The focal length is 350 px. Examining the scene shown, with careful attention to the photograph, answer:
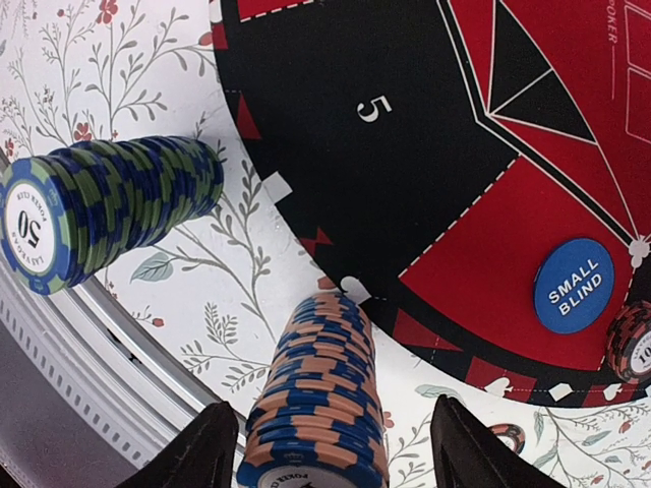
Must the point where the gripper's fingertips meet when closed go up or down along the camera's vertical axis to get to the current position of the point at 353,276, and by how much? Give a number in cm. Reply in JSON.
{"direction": "up", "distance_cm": 3.7}

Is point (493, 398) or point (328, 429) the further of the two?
point (493, 398)

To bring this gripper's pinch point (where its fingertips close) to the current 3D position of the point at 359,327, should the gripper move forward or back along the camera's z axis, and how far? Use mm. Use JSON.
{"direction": "forward", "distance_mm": 38}

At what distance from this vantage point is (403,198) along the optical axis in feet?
0.473

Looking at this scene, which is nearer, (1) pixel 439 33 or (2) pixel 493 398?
(1) pixel 439 33

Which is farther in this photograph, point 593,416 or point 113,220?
point 593,416

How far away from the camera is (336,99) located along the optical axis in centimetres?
13.9

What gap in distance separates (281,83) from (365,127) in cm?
4.2

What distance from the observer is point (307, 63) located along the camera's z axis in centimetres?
13.7

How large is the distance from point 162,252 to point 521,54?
20.0 cm

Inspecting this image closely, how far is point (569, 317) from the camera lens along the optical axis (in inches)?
5.49

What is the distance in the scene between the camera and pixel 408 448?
17.5 centimetres

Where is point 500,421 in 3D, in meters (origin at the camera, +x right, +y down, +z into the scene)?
(0.099, 0.103, 0.163)

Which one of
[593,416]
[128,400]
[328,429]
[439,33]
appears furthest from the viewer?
[128,400]

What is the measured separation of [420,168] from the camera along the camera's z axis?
5.52 inches

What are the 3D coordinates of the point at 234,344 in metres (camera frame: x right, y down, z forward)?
(-0.049, 0.055, 0.175)

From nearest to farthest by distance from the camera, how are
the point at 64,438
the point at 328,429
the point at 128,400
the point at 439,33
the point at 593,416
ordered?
1. the point at 328,429
2. the point at 439,33
3. the point at 593,416
4. the point at 128,400
5. the point at 64,438

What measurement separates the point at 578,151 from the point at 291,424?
0.158 m

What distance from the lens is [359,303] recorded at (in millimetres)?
157

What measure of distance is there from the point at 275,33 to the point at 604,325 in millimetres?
221

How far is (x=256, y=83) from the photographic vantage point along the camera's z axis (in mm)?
142

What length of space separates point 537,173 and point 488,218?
0.031 m

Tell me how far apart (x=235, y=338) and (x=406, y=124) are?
134 mm

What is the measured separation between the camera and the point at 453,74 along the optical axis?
129 millimetres

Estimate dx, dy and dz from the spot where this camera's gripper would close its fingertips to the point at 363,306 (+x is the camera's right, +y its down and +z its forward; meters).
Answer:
(0.015, -0.023, 0.064)

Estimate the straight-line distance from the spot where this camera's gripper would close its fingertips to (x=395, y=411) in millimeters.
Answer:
93

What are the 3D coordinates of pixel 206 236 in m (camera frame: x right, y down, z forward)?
(-0.059, -0.003, 0.164)
